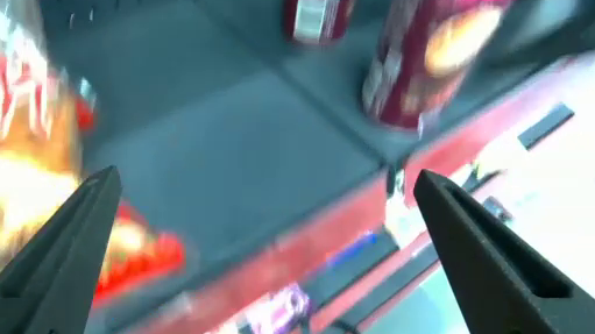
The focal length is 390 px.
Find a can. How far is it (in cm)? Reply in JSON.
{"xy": [445, 15], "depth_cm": 23.4}
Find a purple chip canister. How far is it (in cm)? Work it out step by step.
Position in the image: (277, 313)
Edges: (253, 329), (308, 299)
Apparent size = sqrt((308 - 253)^2 + (329 - 299)^2) = 63 px
Physical size: about 10.3 cm
Distance from the camera = focal length * physical size / apparent size = 390 * 10.3 / 63 = 63.8 cm
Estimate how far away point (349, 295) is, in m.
0.68
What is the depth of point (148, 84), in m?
0.34
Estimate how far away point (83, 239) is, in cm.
10.0
